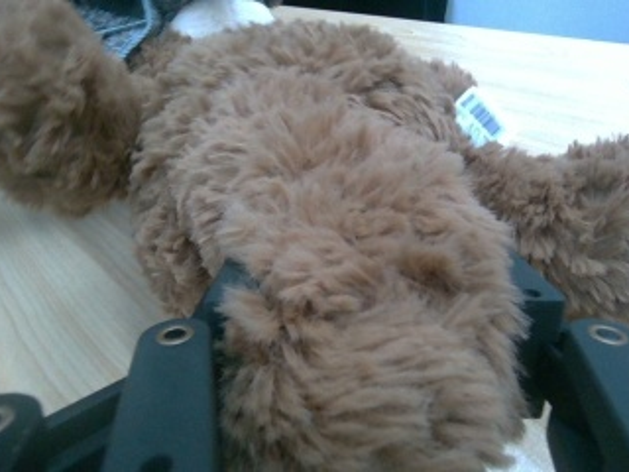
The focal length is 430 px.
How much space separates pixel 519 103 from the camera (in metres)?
0.32

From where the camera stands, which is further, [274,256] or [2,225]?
[2,225]

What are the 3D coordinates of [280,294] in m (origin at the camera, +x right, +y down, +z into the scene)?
(-0.006, 0.010, 0.072)

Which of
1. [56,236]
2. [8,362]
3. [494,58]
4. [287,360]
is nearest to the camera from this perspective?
[287,360]

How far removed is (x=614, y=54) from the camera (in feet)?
1.19

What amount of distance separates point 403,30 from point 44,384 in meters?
0.48

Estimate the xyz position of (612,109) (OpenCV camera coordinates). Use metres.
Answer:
(0.210, -0.090, 0.293)

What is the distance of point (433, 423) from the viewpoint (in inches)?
2.53

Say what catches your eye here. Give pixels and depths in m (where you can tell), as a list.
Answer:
- bear (305,168): 0.093 m
- white barcode tag (482,115)

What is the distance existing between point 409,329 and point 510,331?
0.059ft

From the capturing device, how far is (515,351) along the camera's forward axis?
7.4 cm

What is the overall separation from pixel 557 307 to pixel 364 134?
52 millimetres

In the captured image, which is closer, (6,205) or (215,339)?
(215,339)

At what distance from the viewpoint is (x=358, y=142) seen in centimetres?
9.5

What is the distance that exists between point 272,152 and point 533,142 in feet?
0.78

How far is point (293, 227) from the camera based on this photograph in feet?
0.27

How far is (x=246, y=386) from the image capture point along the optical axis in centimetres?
6.7

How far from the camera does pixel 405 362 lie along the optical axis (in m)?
0.07
